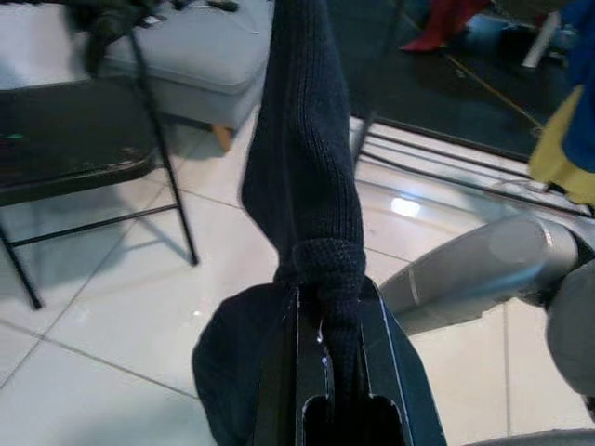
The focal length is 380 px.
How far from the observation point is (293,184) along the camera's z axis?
94mm

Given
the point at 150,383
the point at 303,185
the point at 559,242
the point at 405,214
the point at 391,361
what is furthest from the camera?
the point at 405,214

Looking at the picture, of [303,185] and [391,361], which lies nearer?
[391,361]

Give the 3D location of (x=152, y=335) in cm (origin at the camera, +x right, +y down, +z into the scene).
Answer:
(-32.8, 26.1, 84.9)

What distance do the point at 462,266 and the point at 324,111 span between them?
14.78 inches

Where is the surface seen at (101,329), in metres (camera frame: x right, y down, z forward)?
(-0.445, 0.246, 0.850)

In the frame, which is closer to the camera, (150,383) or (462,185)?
(150,383)

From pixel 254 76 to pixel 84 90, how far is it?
1.458 ft

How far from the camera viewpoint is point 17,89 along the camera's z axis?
82.5 cm

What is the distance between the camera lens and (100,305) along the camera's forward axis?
0.881m

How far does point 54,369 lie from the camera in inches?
31.33

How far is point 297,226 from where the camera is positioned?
0.298 ft

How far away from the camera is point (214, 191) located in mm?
1115

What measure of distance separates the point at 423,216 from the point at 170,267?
754 mm

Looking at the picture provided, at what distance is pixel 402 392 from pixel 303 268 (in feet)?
0.106

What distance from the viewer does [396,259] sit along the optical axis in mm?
1033

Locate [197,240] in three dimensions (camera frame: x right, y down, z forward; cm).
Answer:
(-26.6, 4.9, 100.3)

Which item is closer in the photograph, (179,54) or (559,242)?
(559,242)

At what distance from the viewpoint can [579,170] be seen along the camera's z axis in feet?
3.024

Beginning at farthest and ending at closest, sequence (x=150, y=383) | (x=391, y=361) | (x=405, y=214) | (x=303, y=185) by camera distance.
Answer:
(x=405, y=214) → (x=150, y=383) → (x=303, y=185) → (x=391, y=361)

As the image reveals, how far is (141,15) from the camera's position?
102.9 cm

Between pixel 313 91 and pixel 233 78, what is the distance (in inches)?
38.63
